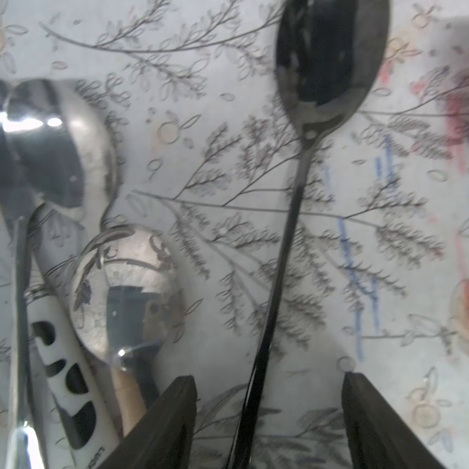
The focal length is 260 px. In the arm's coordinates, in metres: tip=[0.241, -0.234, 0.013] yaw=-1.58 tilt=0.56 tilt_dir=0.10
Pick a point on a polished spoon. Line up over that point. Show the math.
Polished spoon: at (332, 38)
Going straight down, the gripper lands at: (266, 379)
Offset right in the picture ≈ 0.024 m
Offset up in the picture ≈ 0.110 m
Picture right, in the arm's axes = (cos(yaw), sin(yaw)) = (cos(-1.58), sin(-1.58)) = (-0.009, -1.000)
Picture up, in the arm's axes = (-sin(yaw), cos(yaw)) = (1.000, -0.009)
Move = offset right · picture right + offset up · picture up = 0.024 · (-0.009, -1.000) + 0.110 · (1.000, -0.009) = (0.110, -0.025) m
Target = tip + move = (0.241, -0.234) + (0.110, -0.025) = (0.351, -0.259) m
Length of the move = √(0.110² + (-0.025)²) = 0.113 m
Lined up before the move (within 0.02 m)? 0.113 ≥ 0.02, so no
